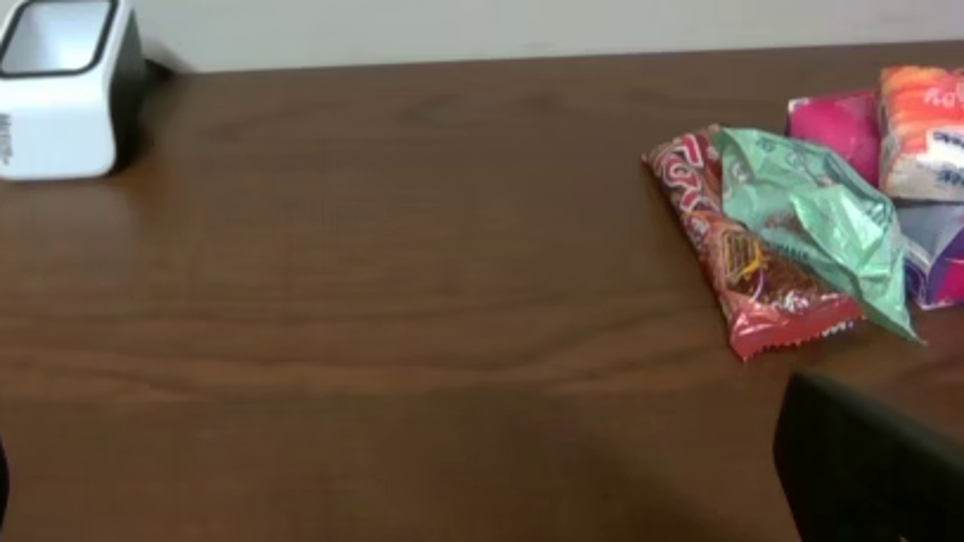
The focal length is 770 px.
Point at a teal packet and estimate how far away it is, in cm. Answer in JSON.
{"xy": [799, 195], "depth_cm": 34.4}
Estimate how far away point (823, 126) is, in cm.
39.0
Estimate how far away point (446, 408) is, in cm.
31.2
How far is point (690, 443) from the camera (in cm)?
29.0
